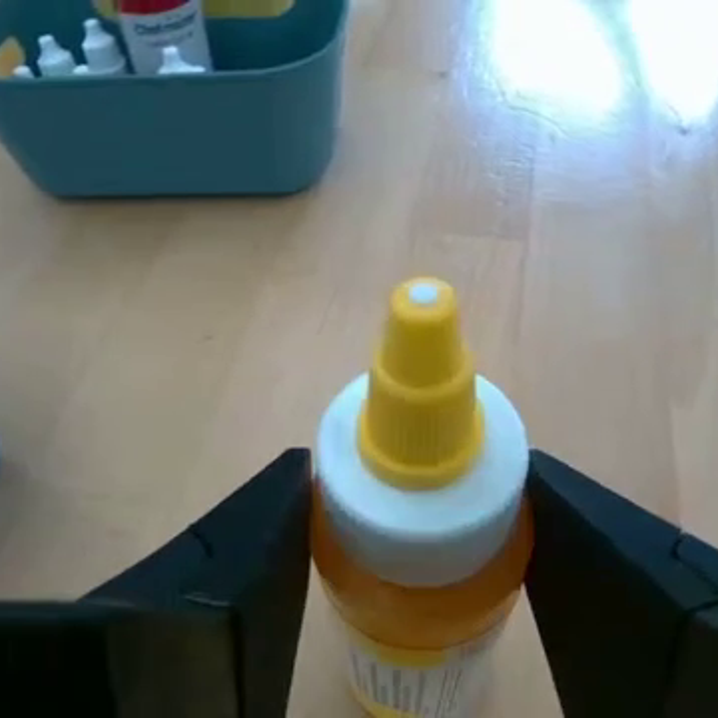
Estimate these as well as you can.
(1) what length is the yellow cap
I need it in millimetres. Tell me briefly.
Solution: Somewhere around 26 mm.
(2) How wide is the yellow cap, so I know how far to open the claw in millimetres? Tell me briefly.
Solution: Roughly 12 mm.
(3) Please report the distance between the lens and the yellow cap. I need it in millimetres. Tell me briefly.
Solution: Its depth is about 76 mm.
